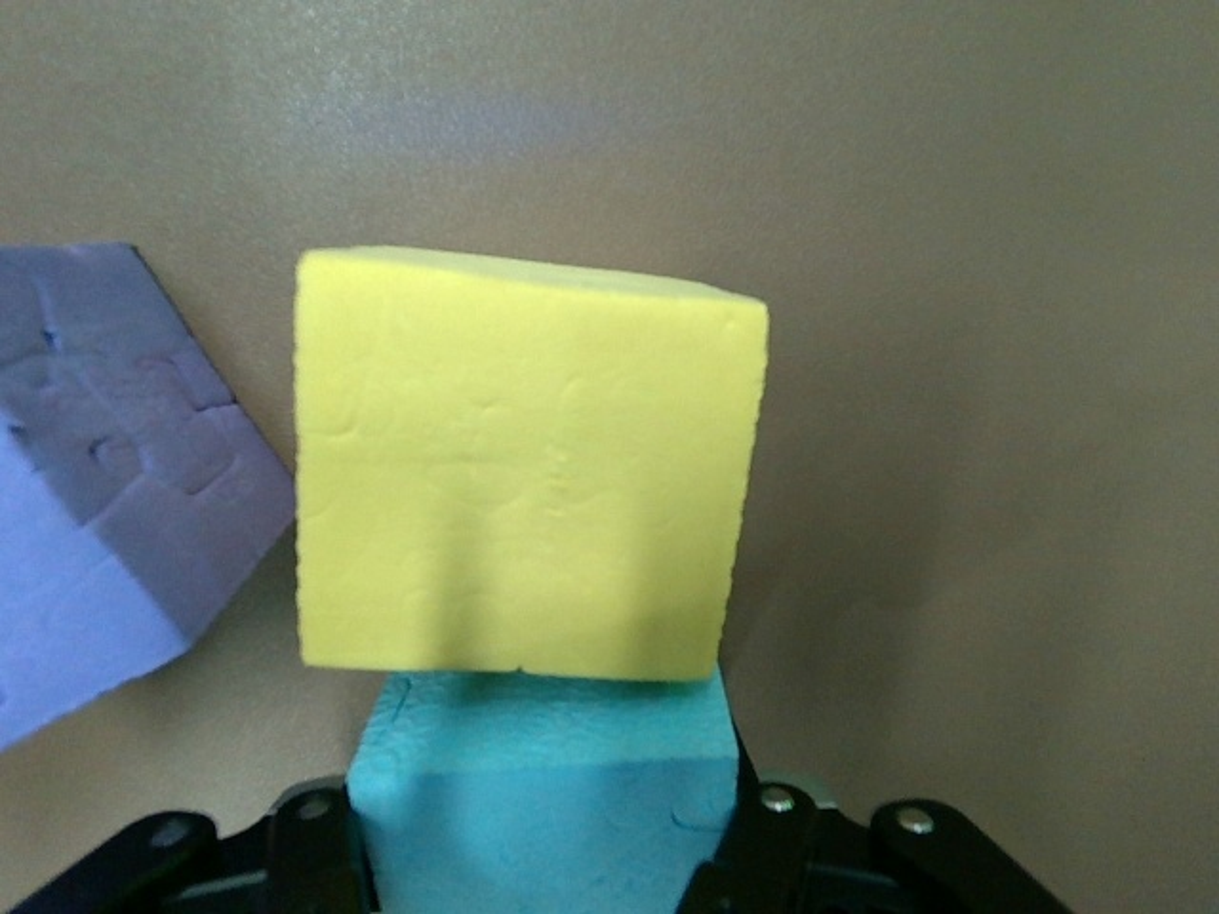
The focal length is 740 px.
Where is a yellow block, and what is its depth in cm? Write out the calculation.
Pixel: (526, 433)
Edge pixels: (300, 454), (745, 476)
Size in pixels = √((745 − 300)² + (476 − 454)²) = 446 px
Physical size ≈ 6.1 cm
Distance from the camera = focal length × physical size / size in pixels = 740 × 6.1 / 446 = 10.1 cm
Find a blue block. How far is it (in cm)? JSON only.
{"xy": [515, 791], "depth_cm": 10.7}
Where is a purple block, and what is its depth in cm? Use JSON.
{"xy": [145, 496], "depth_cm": 11.0}
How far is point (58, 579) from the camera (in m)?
0.098
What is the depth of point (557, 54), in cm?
13.8
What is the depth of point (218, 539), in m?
0.121
